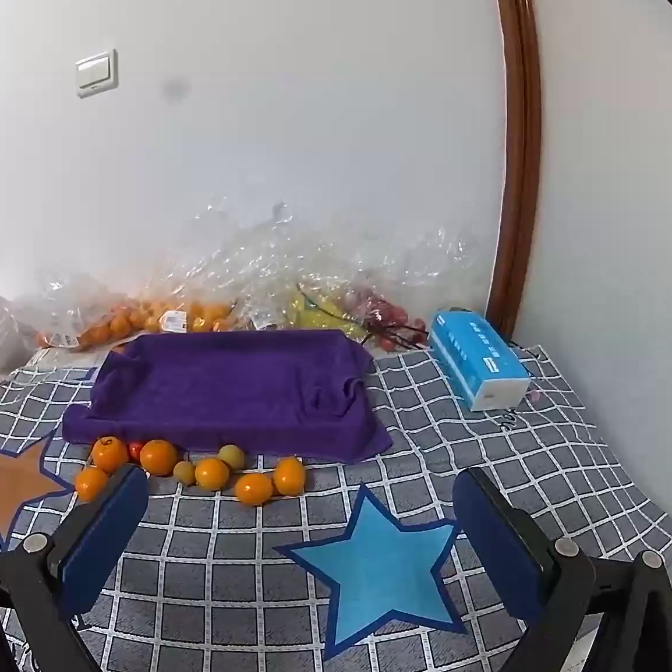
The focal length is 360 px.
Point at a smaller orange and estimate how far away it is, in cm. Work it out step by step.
Pixel: (253, 487)
Edges: (234, 489), (272, 489)
Apparent span = 272 - 234 = 38 px
Actual span ≈ 3.6 cm
Depth = focal length · actual span / apparent span = 360 · 3.6 / 38 = 34.1 cm
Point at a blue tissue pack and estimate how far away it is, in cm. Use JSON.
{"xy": [483, 369], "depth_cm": 40.2}
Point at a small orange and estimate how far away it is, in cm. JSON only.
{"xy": [159, 456], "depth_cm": 34.8}
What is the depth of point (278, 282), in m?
0.59
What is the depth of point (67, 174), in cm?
51.5
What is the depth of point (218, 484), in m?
0.34
